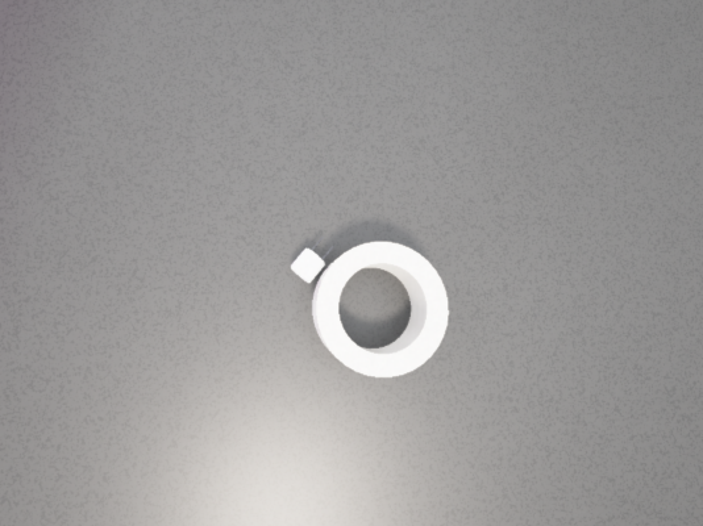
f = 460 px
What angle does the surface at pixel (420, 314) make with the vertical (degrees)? 1
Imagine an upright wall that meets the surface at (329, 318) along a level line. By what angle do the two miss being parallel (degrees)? 90
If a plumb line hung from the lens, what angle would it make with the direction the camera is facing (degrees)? 10
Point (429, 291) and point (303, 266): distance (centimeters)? 11
